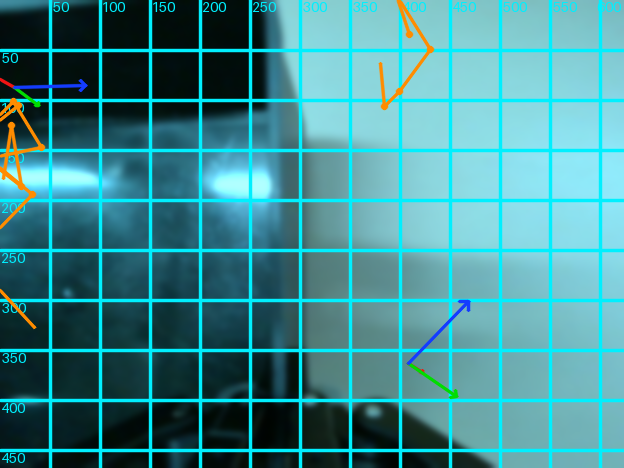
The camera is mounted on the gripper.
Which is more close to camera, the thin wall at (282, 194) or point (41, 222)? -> thin wall at (282, 194)
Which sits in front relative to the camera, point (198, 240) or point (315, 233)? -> point (198, 240)
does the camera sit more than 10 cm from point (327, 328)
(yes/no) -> yes
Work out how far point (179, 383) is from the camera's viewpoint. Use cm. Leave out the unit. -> 23.3
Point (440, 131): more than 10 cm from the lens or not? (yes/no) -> yes
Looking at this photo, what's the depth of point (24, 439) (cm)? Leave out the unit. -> 24.1
